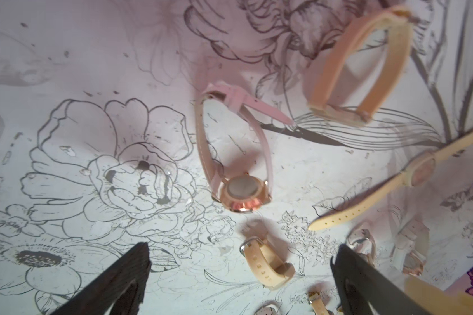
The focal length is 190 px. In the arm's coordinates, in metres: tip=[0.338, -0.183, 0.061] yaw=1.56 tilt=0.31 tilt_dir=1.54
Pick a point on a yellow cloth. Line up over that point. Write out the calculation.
Yellow cloth: pixel (461, 307)
Spot straight below the gripper: (230, 215)
Offset right in the picture ≈ 0.173 m
Offset up in the picture ≈ -0.087 m
Picture right, in the arm's axes = (cos(yaw), sin(yaw)) = (cos(1.56), sin(1.56)) = (0.011, 1.000)
Picture up, in the arm's axes = (-sin(yaw), cos(yaw)) = (-1.000, 0.011)
Move = offset right · picture right + offset up · picture up = 0.173 · (0.011, 1.000) + (-0.087) · (-1.000, 0.011) = (0.089, 0.172) m
Goal = tip + move = (0.338, -0.183) + (0.089, 0.172) = (0.427, -0.011) m
Distance to move = √(0.089² + 0.172²) = 0.194 m
Lined up to begin with (within 0.02 m)? 0.194 ≥ 0.02, so no
